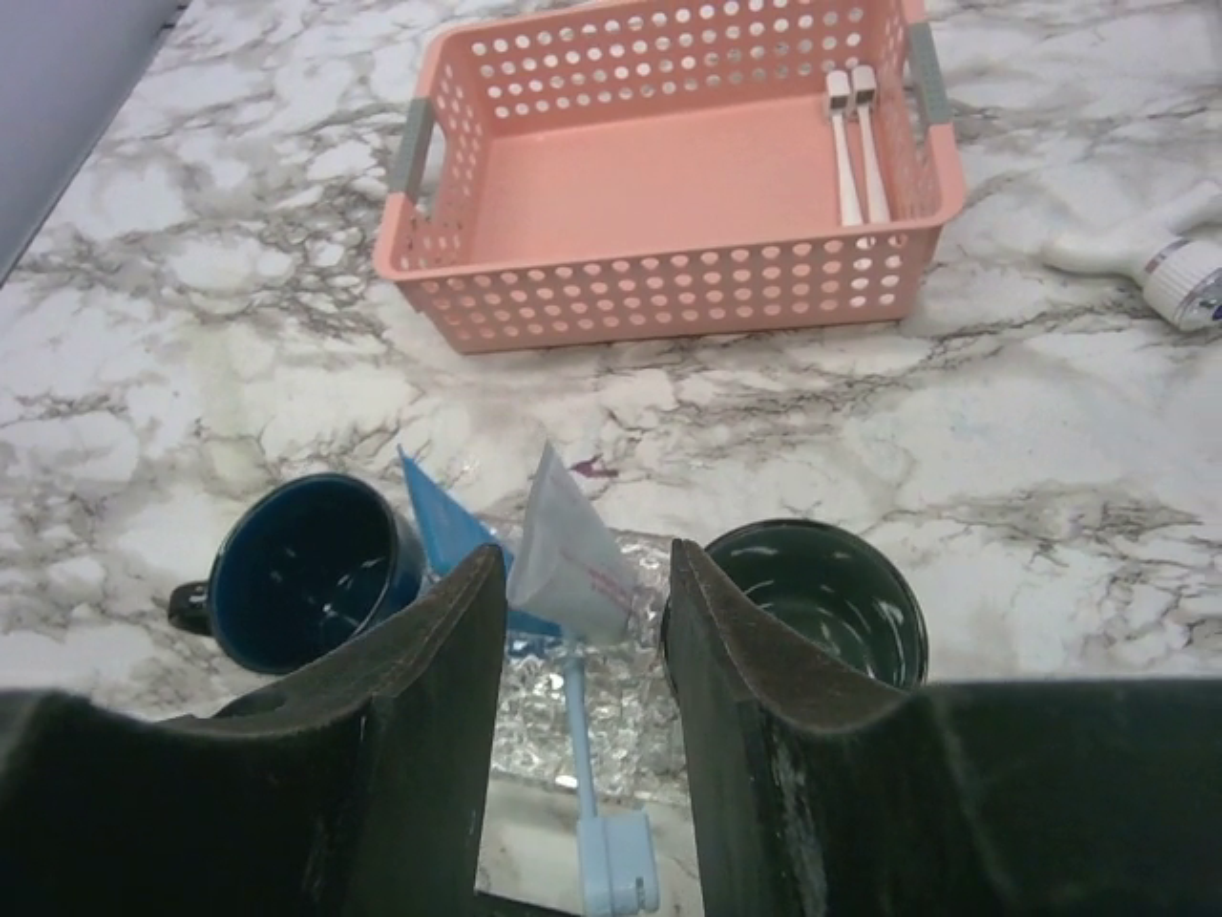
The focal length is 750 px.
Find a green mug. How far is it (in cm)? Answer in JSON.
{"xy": [812, 574], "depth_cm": 29.7}
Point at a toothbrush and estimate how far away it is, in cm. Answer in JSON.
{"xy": [863, 75], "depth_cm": 47.2}
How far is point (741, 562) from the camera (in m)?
0.289
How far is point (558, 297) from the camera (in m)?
0.403
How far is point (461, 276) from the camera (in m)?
0.381
